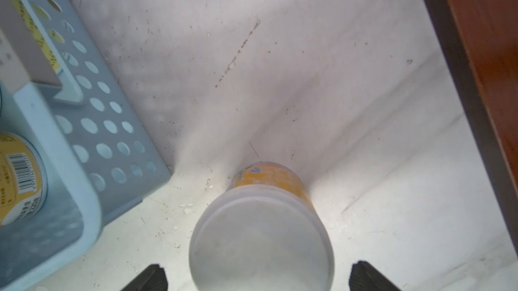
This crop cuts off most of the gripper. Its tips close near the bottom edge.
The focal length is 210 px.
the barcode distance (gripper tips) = 205 millimeters
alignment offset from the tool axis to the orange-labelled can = right 2 millimeters, up 8 millimeters
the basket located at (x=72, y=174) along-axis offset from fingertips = 8 millimeters
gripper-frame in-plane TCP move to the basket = left 76 millimeters, up 44 millimeters
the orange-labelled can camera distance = 91 millimeters
